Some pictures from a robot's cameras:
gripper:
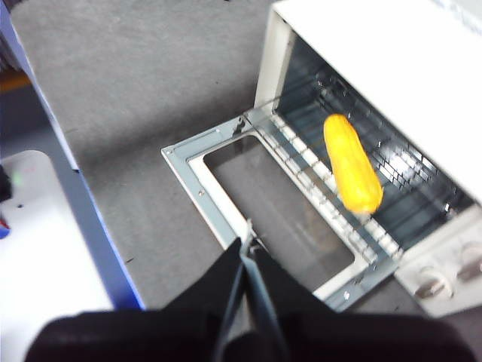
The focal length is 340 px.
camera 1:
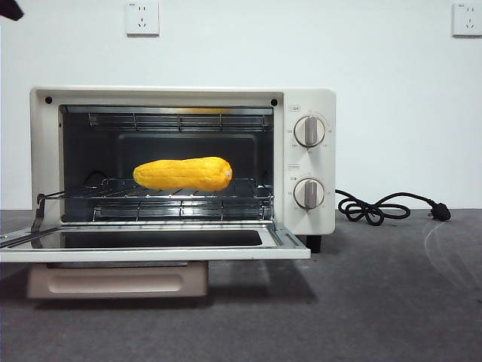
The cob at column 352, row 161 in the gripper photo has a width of 4.2 cm.
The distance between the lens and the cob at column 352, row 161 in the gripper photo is 37.9 cm.
